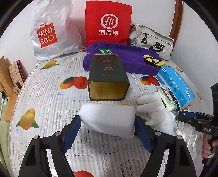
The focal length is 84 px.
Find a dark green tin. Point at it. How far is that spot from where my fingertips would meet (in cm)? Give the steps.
Where the fingertips would meet: pixel (107, 116), depth ≈ 13.1 cm
Dark green tin: pixel (108, 76), depth ≈ 15.6 cm
Ahead = object depth − fingertip depth = 15.6 − 13.1 = 2.5 cm
Right of the fingertips ≈ 0.1 cm
Down from the fingertips ≈ -6.9 cm
Straight-line distance = √(ahead² + right² + down²) = √(2.5² + 0.1² + (-6.9)²) = 7.3 cm
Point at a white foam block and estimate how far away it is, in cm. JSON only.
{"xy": [107, 119], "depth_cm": 10.6}
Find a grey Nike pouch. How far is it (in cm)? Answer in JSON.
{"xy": [151, 41], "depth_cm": 35.6}
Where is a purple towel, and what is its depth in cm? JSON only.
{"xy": [130, 60], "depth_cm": 33.4}
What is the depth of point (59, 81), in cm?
22.1
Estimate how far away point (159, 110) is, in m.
0.166
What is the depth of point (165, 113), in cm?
16.3
